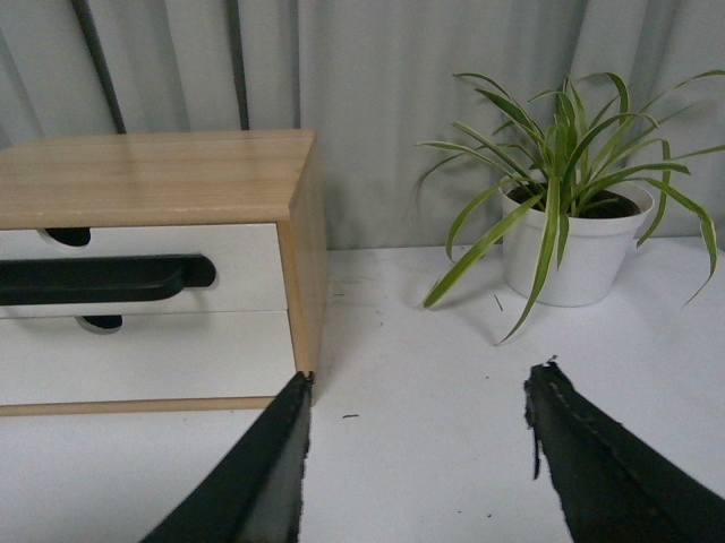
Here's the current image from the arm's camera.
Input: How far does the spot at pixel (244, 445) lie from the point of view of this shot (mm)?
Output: Its depth is about 75 mm.
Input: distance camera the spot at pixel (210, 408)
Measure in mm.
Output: Depth: 429 mm.
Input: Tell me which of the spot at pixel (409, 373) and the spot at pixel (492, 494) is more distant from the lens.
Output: The spot at pixel (409, 373), I'd say.
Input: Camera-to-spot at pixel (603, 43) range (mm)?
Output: Roughly 532 mm from the viewpoint.
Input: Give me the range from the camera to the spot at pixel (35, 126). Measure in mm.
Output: Roughly 583 mm.
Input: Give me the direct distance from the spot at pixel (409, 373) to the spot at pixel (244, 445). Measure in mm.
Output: 408 mm or so.
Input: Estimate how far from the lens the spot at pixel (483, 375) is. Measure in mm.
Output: Close to 467 mm.
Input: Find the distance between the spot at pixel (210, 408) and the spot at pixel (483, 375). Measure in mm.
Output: roughly 274 mm
